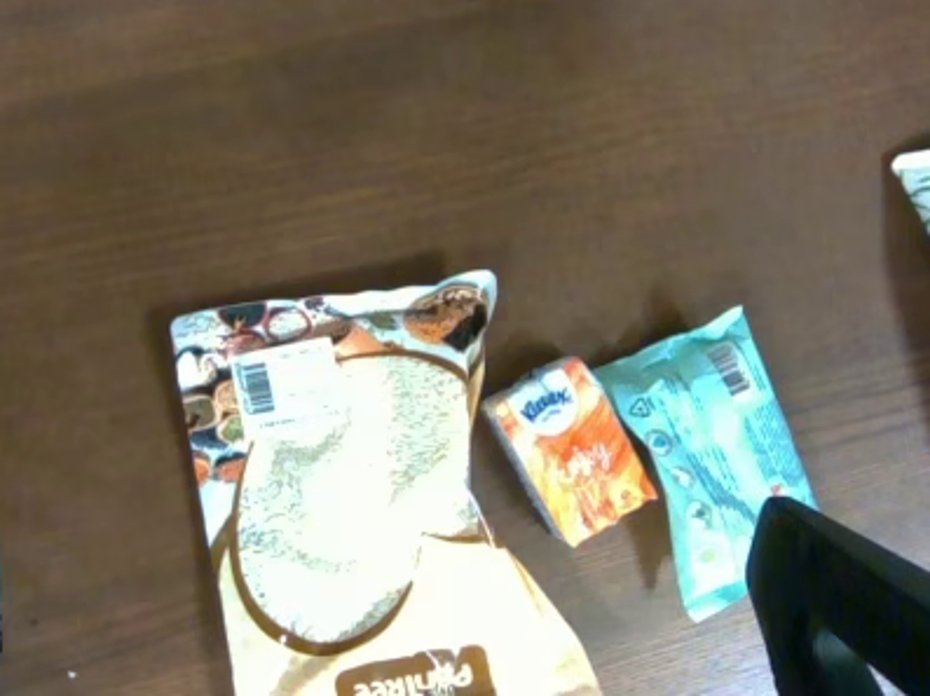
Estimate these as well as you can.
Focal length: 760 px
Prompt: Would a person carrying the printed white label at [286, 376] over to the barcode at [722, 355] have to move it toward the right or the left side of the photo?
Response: Right.

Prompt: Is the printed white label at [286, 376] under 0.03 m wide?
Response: No.

